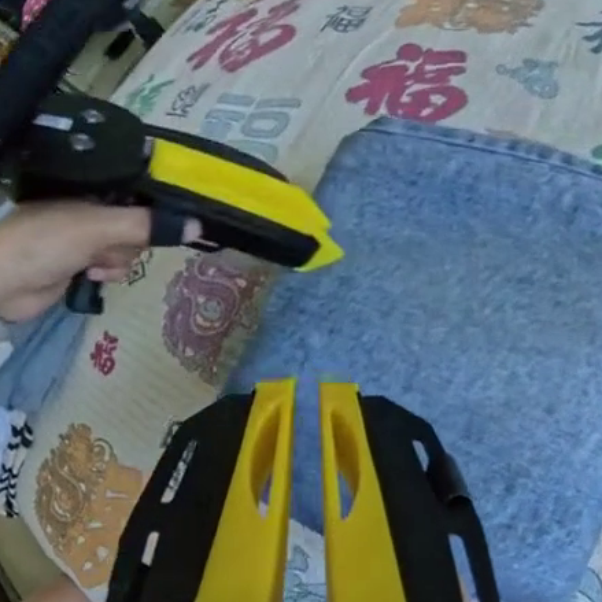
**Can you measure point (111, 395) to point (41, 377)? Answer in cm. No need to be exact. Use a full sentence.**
The actual distance between point (111, 395) and point (41, 377) is close to 11 cm.

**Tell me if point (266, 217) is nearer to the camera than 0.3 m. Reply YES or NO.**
YES

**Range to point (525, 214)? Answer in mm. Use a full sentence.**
The camera is separated from point (525, 214) by 205 mm.

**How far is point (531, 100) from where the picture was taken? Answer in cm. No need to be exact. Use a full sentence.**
The camera sees point (531, 100) at a depth of 31 cm.

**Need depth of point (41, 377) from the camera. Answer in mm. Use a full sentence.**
Point (41, 377) sits 394 mm from the camera.

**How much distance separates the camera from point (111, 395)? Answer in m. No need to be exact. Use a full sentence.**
Along the camera's viewing axis, point (111, 395) is 0.38 m out.

